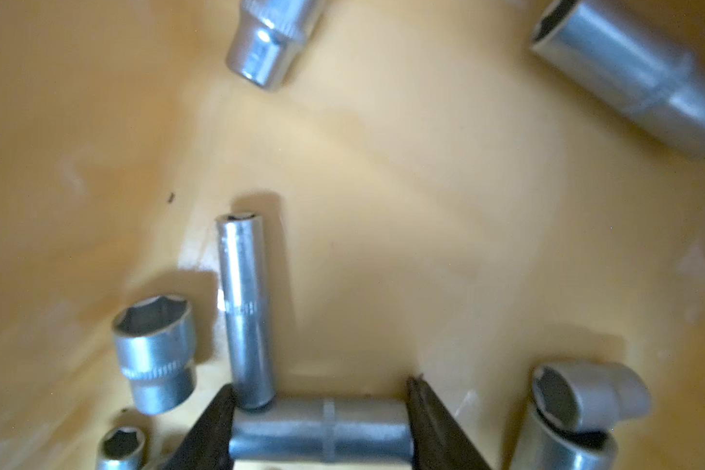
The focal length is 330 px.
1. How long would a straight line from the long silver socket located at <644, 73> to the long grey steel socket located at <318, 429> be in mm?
106 mm.
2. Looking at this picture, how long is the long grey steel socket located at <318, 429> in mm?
46 mm.
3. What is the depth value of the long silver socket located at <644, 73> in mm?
68 mm.
